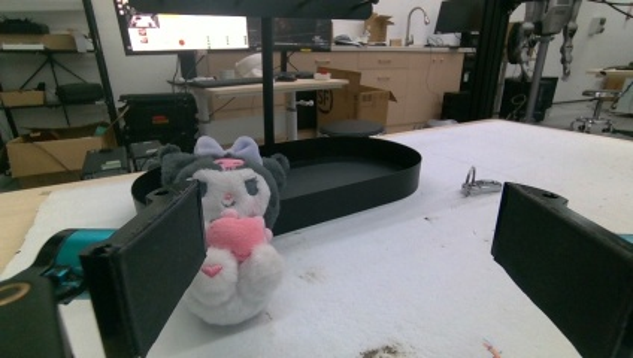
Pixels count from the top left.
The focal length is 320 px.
Of the doll at x=230, y=239 and the spot at pixel x=259, y=132, nearest the camera position is the doll at x=230, y=239.
The spot at pixel x=396, y=324 sits 17 cm from the camera.
The image puts the spot at pixel x=291, y=124 at a depth of 202 cm.
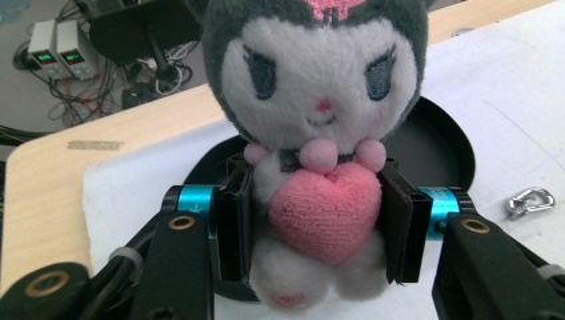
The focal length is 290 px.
Of the spot at pixel x=171, y=158 and the plush toy at x=319, y=126, nearest the camera position is the plush toy at x=319, y=126.
The spot at pixel x=44, y=207 sits 31 cm from the camera.
The image puts the spot at pixel x=173, y=211 at a depth of 8 cm.
